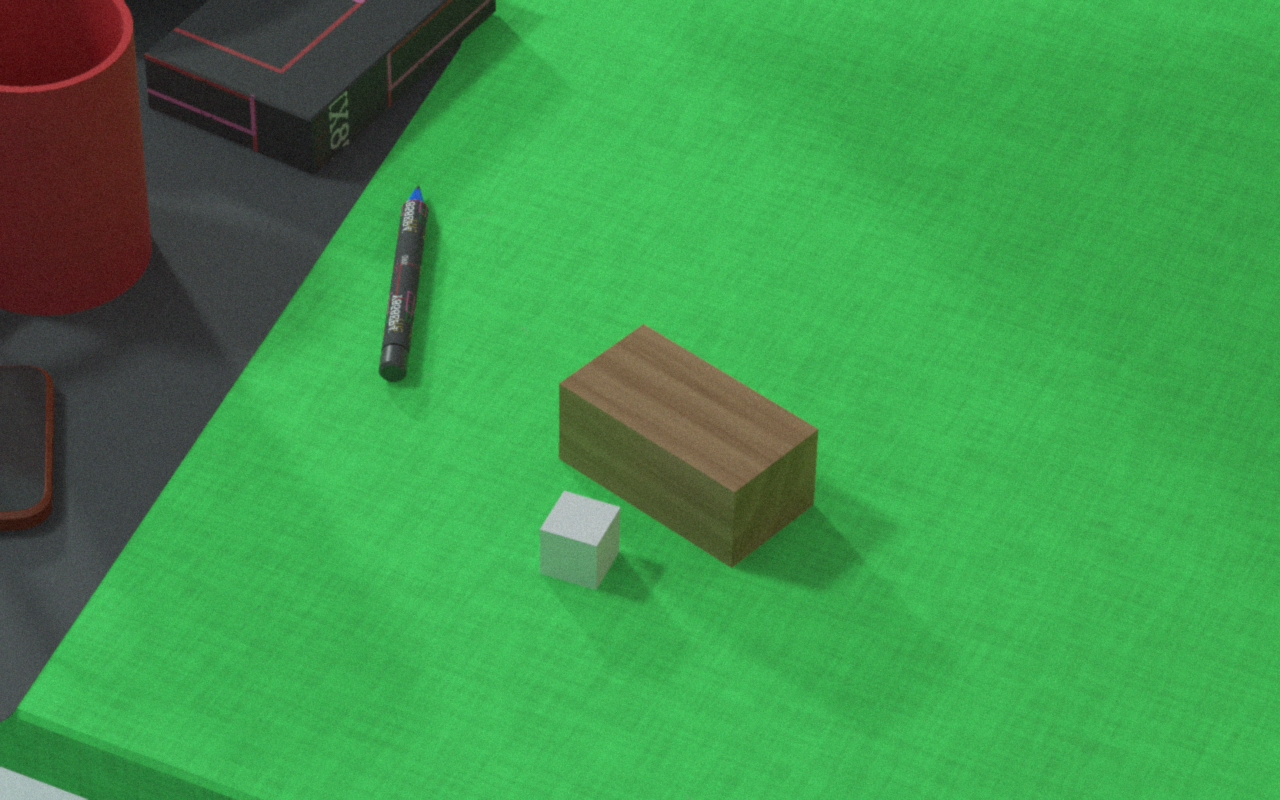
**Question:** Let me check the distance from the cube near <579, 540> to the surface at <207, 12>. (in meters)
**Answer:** approximately 0.30 m

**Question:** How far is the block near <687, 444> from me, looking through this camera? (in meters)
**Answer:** approximately 1.27 m

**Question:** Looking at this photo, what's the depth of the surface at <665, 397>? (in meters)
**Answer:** approximately 1.29 m

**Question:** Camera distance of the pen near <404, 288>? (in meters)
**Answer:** approximately 1.36 m

